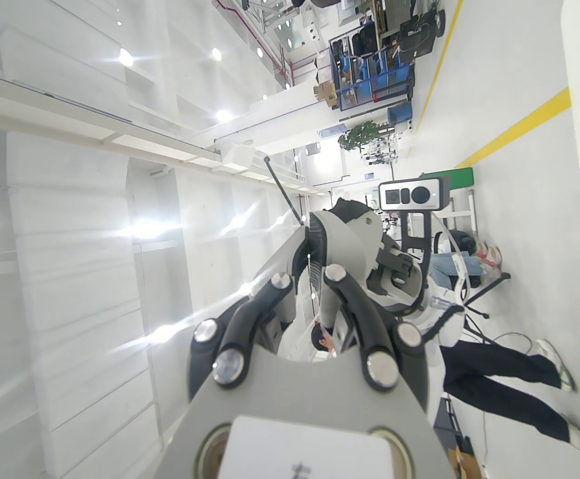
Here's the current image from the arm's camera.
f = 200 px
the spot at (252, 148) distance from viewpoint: 18 feet
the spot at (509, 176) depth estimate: 5 feet
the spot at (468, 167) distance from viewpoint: 7 feet
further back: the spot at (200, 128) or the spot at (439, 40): The spot at (200, 128)
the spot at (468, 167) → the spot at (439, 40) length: 6 feet
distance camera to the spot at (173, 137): 13 feet
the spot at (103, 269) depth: 11 feet
